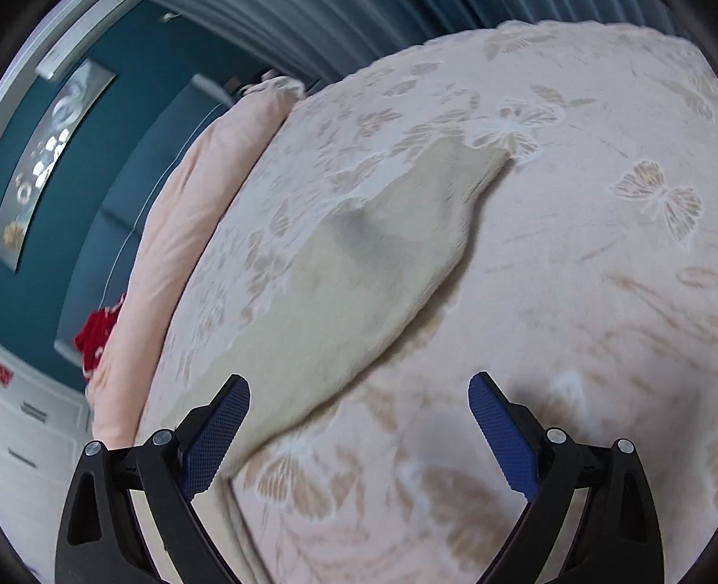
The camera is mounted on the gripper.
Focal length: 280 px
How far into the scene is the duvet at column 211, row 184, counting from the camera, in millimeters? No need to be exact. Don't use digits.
Eight hundred fifty millimetres
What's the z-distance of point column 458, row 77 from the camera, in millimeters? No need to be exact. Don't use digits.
Two hundred ninety-eight millimetres
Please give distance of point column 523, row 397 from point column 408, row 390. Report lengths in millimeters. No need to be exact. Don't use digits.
Seventy-two millimetres
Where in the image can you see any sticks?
Not in frame
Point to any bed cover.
column 587, row 267
